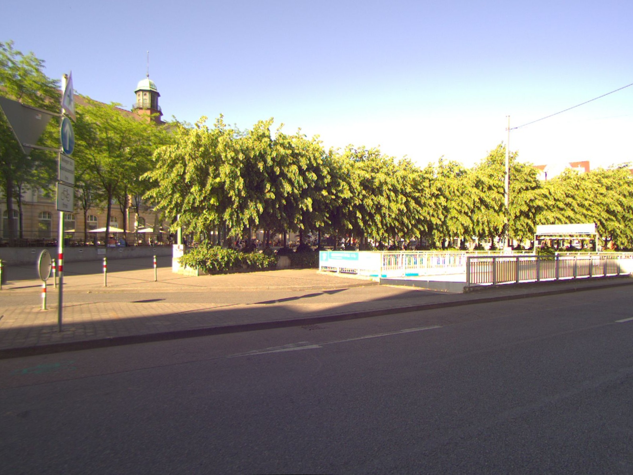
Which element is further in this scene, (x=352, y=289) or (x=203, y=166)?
(x=203, y=166)

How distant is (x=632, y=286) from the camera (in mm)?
14445

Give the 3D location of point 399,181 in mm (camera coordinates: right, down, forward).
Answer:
(5497, -3590, 26360)

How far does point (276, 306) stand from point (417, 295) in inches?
162

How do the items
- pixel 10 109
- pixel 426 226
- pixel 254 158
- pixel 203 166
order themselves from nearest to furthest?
pixel 10 109 < pixel 203 166 < pixel 254 158 < pixel 426 226

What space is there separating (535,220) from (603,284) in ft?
53.9

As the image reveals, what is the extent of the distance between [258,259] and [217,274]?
386 centimetres

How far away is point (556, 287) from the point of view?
13.8 metres

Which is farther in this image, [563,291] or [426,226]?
[426,226]

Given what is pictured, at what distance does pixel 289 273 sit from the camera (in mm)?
16404

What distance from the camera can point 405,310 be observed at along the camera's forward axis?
9.04 meters

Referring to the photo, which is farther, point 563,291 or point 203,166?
point 203,166

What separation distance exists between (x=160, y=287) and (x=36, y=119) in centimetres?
758

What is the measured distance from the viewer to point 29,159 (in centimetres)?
2215

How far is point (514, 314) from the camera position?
8.62m

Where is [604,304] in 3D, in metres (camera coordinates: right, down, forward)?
(7.19, 1.61, 10.10)

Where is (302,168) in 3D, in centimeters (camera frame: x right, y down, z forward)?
(-79, -372, 2192)

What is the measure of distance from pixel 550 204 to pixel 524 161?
4243mm

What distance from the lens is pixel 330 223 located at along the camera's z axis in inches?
991

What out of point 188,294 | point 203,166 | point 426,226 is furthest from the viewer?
point 426,226

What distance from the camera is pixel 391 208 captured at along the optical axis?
83.8 feet

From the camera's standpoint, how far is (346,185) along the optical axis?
76.6 feet

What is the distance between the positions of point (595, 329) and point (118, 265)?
64.8 feet
